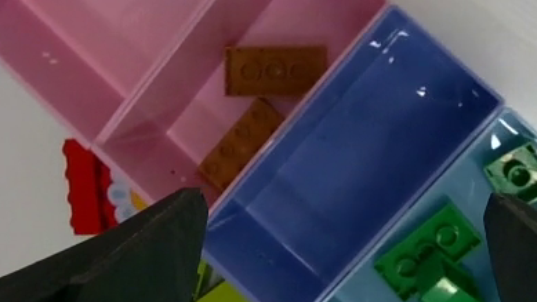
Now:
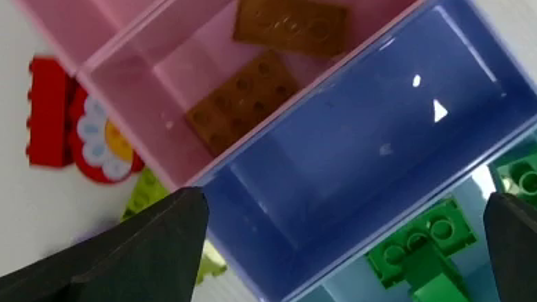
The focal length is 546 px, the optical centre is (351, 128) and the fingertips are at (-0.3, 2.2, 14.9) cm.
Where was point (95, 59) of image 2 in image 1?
[106, 132]
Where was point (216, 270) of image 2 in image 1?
out of view
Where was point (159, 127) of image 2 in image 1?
[175, 183]
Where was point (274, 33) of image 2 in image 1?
[260, 83]
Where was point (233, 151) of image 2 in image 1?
[234, 186]
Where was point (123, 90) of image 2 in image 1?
[140, 156]
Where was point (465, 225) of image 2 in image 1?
[468, 229]
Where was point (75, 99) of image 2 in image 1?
[102, 172]
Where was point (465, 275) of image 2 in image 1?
[476, 277]
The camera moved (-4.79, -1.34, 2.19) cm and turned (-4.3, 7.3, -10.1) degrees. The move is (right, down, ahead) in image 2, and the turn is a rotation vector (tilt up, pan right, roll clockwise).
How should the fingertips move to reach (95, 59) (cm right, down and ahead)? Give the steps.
In image 1: (106, 132)
Lens distortion: small
With the camera's turn undone = (106, 132) rotated by (4.3, -7.3, 10.1) degrees = (23, 37)
Shift in x = 23 - 95 = -72 px
Pixels from centre = 23 - 351 = -328 px
Depth = (focal length × move right - pixels from centre × move ahead) / shift = (546 × (-4.79) - (-328) × 2.19) / (-72) = (-2615.34 - (-718.32)) / (-72) = -1897.02 / (-72) = 26.3 cm
Right of the camera = (x - centre x) × depth / focal length = (95 - 351) × 26.3 / 546 = -12.3 cm
Down from the camera = (y - centre y) × depth / focal length = (59 - 128) × 26.3 / 546 = -3.3 cm
Offset = (right, down, depth) - fingertips = (-12.3, -3.3, 26.3) - (-0.3, 2.2, 14.9) = (-12.0, -5.5, 11.4) cm
Between the fingers? no
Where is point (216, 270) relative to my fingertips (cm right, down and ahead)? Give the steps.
In image 1: out of view, so can't triangulate
Depth by eye ≈ 31.4 cm
Right of the camera = (x - centre x) × depth / focal length = (216 - 351) × 31.4 / 546 = -7.8 cm
Down from the camera = (y - centre y) × depth / focal length = (270 - 128) × 31.4 / 546 = 8.2 cm
Offset = (right, down, depth) - fingertips = (-7.8, 8.2, 31.4) - (-0.3, 2.2, 14.9) = (-7.5, 6.0, 16.5) cm
Between the fingers? no
